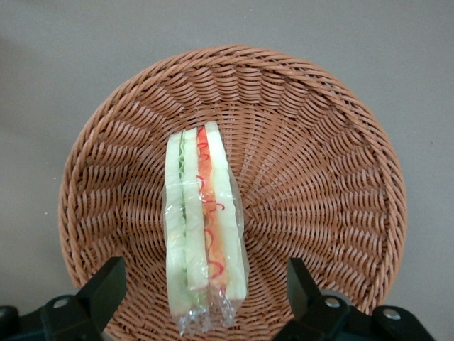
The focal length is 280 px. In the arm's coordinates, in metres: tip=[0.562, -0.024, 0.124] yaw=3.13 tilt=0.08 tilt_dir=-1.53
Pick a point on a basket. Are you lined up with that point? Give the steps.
Basket: at (333, 185)
Going straight down, the gripper lands at: (209, 259)
Error right in the picture ≈ 0.116 m
Error up in the picture ≈ 0.031 m
Picture right, in the arm's axes = (cos(yaw), sin(yaw)) = (cos(3.13), sin(3.13)) = (-1.000, 0.012)
Picture up, in the arm's axes = (-sin(yaw), cos(yaw)) = (-0.012, -1.000)
Move = error right * picture right + error up * picture up = 0.116 * (-1.000, 0.012) + 0.031 * (-0.012, -1.000) = (-0.116, -0.030) m
Goal = tip + move = (0.562, -0.024) + (-0.116, -0.030) = (0.446, -0.054) m
Distance to move = sqrt((-0.116)^2 + (-0.030)^2) = 0.120 m
Lined up (within 0.02 m)? 0.120 >= 0.02, so no
